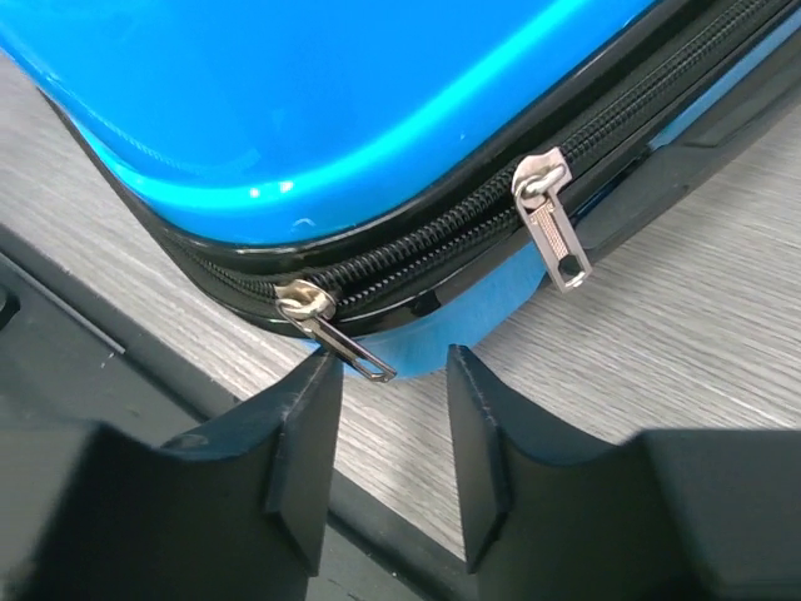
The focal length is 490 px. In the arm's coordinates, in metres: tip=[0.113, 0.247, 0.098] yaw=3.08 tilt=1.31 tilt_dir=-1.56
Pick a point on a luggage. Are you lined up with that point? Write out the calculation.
Luggage: at (368, 174)
Spot straight below the gripper: (393, 359)
Offset right in the image: about 0.011 m, ignoring height (the point only appears left of the landing spot because of the viewpoint)
Offset up in the image: about 0.020 m
Image right, in the arm's axes = (cos(yaw), sin(yaw)) = (cos(3.08), sin(3.08)) = (-0.998, 0.062)
Image up, in the arm's axes = (-sin(yaw), cos(yaw)) = (-0.062, -0.998)
Move = offset right * image right + offset up * image up = 0.011 * (-0.998, 0.062) + 0.020 * (-0.062, -0.998) = (-0.012, -0.019) m
Goal = tip + move = (0.113, 0.247) + (-0.012, -0.019) = (0.101, 0.228) m
Distance to move = sqrt((-0.012)^2 + (-0.019)^2) = 0.022 m
Lined up (within 0.02 m)? 0.022 >= 0.02, so no
